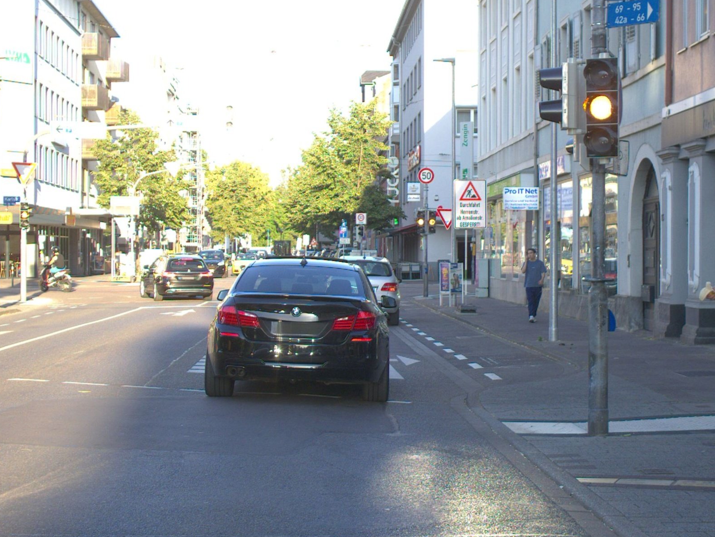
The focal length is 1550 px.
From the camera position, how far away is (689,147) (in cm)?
2605

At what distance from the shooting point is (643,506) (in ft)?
30.3

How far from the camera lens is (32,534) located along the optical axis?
804cm

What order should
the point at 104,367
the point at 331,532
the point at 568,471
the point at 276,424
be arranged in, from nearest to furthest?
the point at 331,532, the point at 568,471, the point at 276,424, the point at 104,367

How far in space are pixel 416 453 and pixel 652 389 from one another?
19.2 feet

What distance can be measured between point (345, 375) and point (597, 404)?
277 centimetres

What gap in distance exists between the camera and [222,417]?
540 inches

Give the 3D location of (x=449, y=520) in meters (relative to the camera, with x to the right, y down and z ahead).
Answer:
(0.50, 1.38, 8.53)

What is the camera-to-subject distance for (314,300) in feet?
48.6

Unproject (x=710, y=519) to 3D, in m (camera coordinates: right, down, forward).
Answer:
(2.00, 1.41, 8.81)

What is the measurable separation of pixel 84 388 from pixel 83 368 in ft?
8.93

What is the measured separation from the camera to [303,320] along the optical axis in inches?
581

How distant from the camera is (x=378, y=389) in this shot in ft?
50.4

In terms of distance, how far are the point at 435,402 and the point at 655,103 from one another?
573 inches

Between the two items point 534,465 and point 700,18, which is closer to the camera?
point 534,465

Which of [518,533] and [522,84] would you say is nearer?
[518,533]

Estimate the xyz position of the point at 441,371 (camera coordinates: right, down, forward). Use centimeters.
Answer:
(114, 140, 2108)

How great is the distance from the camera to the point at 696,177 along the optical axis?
2620cm

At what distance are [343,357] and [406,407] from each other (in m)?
1.25

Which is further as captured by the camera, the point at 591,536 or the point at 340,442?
the point at 340,442

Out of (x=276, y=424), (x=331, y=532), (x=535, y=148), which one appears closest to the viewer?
(x=331, y=532)

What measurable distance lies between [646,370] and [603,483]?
32.7 ft

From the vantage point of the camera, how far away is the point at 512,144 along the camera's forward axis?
50.4 meters
